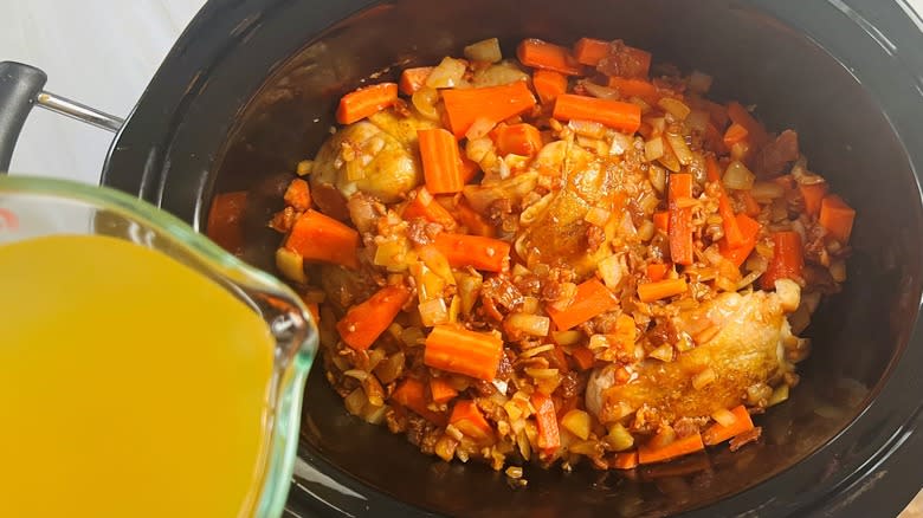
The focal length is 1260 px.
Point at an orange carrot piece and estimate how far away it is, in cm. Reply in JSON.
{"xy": [599, 111], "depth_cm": 56.7}
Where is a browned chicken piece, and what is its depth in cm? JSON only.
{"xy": [718, 354], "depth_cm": 55.0}
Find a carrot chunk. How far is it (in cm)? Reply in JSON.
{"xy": [485, 104], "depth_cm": 56.7}
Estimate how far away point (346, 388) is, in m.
0.57
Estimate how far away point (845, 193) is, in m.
0.56
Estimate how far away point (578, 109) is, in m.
0.57
